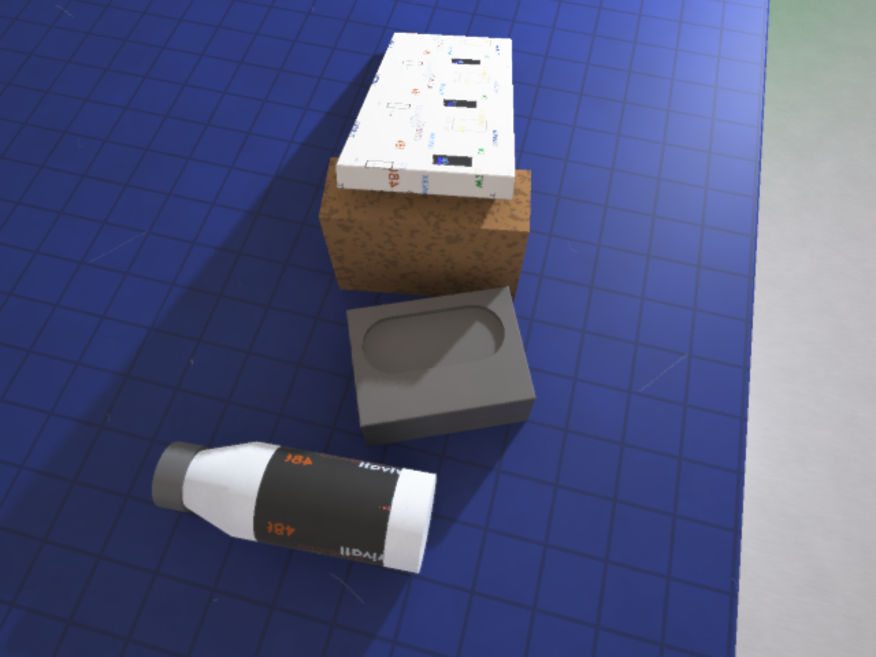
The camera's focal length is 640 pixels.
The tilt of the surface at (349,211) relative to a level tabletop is 1 degree.
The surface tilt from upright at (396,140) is 66 degrees.
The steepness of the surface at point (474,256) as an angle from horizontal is 90 degrees.
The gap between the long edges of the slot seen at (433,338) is 0.03 meters.
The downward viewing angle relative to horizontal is 64 degrees.
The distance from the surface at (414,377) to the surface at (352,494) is 0.06 meters.
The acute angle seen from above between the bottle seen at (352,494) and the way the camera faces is 79 degrees.
